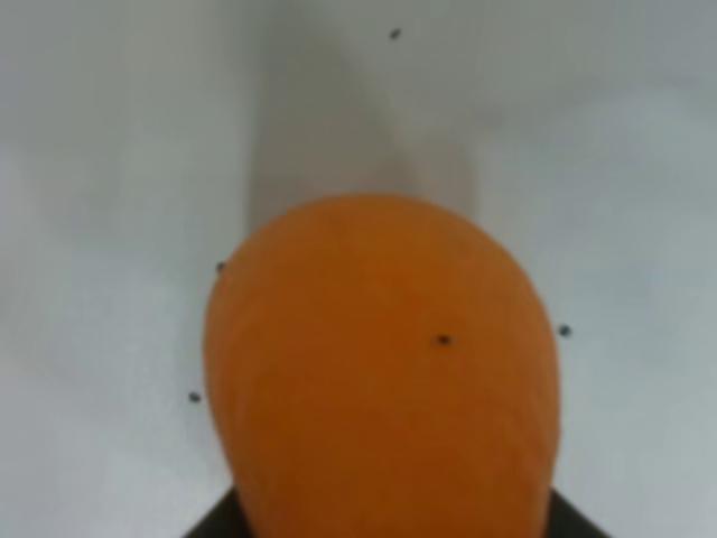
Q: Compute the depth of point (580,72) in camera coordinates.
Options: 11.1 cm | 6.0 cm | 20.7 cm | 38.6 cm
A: 11.1 cm
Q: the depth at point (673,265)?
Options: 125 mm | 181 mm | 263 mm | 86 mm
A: 125 mm
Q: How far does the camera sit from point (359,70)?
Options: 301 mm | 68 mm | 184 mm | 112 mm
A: 112 mm
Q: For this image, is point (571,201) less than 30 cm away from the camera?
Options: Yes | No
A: Yes
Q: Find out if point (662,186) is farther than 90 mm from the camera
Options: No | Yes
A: Yes
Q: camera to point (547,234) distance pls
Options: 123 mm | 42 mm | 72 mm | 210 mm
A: 123 mm
